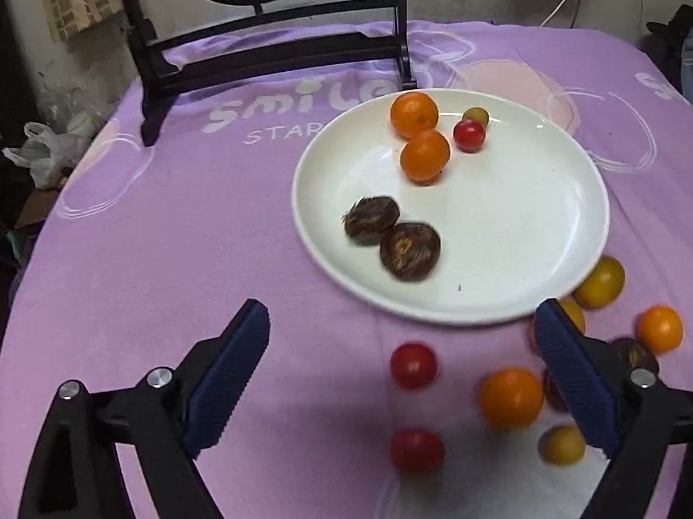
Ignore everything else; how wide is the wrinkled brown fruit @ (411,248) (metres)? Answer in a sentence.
The physical width of the wrinkled brown fruit @ (411,248) comes out to 0.04 metres.
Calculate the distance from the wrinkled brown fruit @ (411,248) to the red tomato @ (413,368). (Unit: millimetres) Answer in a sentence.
The direct distance between the wrinkled brown fruit @ (411,248) and the red tomato @ (413,368) works out to 79 millimetres.
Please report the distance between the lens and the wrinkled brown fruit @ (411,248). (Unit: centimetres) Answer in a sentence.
The camera is separated from the wrinkled brown fruit @ (411,248) by 24 centimetres.
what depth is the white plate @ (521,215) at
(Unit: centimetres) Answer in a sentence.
From the viewpoint of this photo, the white plate @ (521,215) is 29 centimetres away.
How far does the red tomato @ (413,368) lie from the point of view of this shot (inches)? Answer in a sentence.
The camera is separated from the red tomato @ (413,368) by 8 inches.
